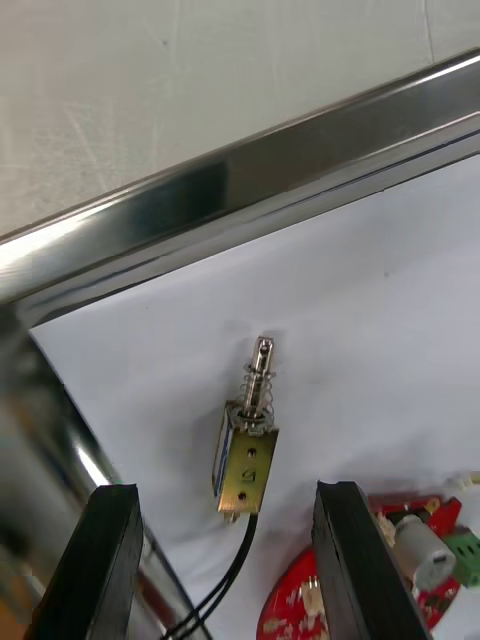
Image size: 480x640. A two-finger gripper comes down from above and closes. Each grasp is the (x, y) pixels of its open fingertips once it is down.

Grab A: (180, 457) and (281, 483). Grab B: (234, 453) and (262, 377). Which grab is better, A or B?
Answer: A

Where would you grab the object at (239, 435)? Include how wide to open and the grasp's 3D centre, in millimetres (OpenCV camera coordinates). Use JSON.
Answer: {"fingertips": [[188, 409], [304, 420]], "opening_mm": 37, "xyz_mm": [5, 32, 120]}

